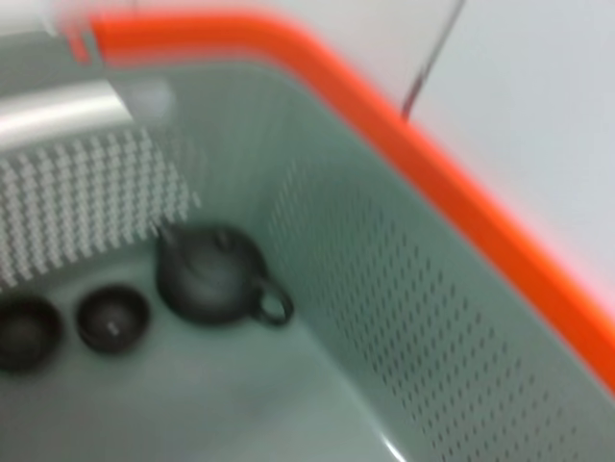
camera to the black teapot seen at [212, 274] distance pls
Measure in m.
about 0.384 m
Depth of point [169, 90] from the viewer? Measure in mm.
about 349 mm
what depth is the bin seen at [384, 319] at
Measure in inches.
about 14.4 in
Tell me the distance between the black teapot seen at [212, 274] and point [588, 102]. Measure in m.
about 0.241 m
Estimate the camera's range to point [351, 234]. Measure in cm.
about 36.4 cm
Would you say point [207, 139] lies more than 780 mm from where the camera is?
no
